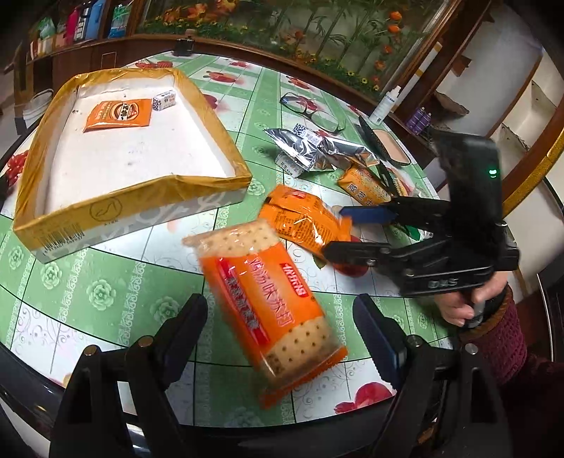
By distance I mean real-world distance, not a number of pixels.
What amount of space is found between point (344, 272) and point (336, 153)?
6.20 inches

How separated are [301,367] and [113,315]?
0.397 feet

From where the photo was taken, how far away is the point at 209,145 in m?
0.212

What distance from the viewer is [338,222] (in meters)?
0.200

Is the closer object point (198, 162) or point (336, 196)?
point (198, 162)

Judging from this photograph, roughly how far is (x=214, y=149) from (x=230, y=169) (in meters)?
0.040

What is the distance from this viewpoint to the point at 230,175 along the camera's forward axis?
0.635ft

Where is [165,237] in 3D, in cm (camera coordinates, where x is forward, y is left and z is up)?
(14.4, 8.4, 0.0)

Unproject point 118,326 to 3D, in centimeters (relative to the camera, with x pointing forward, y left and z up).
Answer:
(9.7, 9.9, -5.5)

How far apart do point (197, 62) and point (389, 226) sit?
60.2 cm

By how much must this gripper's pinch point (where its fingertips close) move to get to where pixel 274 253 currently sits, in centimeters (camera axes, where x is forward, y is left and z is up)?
(2.0, 0.4, 2.3)

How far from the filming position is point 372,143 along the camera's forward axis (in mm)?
457

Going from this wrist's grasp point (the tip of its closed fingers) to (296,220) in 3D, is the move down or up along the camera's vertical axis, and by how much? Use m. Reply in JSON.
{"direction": "up", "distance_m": 0.049}

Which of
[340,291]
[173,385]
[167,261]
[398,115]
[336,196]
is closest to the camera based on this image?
[173,385]

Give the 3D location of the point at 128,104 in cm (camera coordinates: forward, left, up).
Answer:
(19.2, 20.1, 17.6)

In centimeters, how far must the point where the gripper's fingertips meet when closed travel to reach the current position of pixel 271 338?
2.8

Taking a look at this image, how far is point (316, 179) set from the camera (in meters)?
0.262

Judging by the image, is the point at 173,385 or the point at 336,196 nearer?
the point at 173,385

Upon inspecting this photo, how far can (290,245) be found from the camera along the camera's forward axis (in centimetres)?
18.6

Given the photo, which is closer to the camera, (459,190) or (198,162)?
(459,190)

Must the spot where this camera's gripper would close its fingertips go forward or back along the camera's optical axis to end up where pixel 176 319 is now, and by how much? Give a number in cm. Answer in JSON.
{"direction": "back", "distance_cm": 4.7}

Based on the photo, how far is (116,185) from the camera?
146mm

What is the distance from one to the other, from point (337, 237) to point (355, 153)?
0.465 feet

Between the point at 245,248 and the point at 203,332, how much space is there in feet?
0.205

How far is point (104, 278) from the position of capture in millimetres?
107

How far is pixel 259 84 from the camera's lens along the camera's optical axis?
1.363 feet

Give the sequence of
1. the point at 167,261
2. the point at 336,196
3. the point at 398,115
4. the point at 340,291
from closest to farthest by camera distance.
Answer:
the point at 167,261
the point at 340,291
the point at 336,196
the point at 398,115
